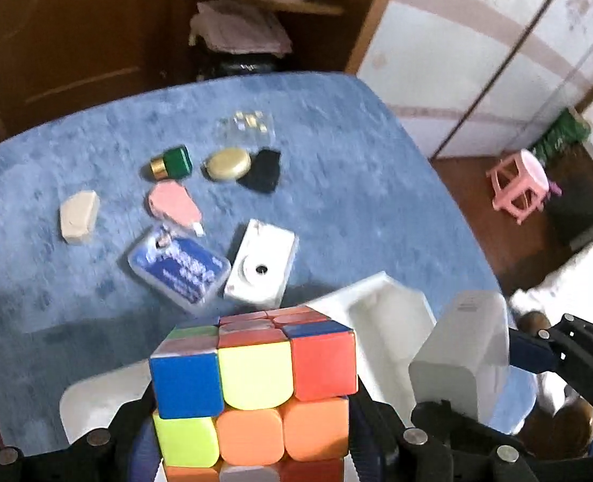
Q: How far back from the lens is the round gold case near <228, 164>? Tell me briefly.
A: Around 15.0 inches.
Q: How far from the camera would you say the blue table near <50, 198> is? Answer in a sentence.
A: That's 12.6 inches.
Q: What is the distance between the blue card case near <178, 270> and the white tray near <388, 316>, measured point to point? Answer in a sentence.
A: That's roughly 8.4 inches.
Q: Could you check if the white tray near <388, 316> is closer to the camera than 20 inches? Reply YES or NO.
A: YES.
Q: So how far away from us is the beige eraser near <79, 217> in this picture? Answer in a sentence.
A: The beige eraser near <79, 217> sits about 11.7 inches away.
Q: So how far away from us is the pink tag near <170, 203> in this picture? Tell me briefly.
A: Close to 13.5 inches.
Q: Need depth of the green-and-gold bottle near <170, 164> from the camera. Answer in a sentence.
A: The camera is 13.6 inches from the green-and-gold bottle near <170, 164>.
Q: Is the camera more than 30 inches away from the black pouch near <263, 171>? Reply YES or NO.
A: NO.
